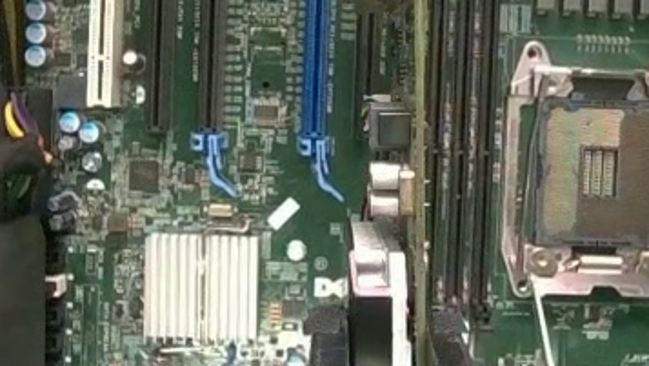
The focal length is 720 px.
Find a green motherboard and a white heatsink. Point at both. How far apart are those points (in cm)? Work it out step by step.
Green motherboard: pixel (257, 193), depth ≈ 28.6 cm
White heatsink: pixel (202, 286), depth ≈ 28.3 cm
Offset across the image ≈ 4.2 cm
Depth offset = 28.6 − 28.3 = 0.3 cm
Distance = √(offset across the image² + depth offset²) = √(4.2² + 0.3²) = 4.2 cm
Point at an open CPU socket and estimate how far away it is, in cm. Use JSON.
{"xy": [591, 146], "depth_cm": 28.9}
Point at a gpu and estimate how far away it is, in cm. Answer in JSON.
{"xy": [382, 268], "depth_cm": 14.3}
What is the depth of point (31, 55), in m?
0.275
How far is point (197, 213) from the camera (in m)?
0.286
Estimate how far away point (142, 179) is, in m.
0.284
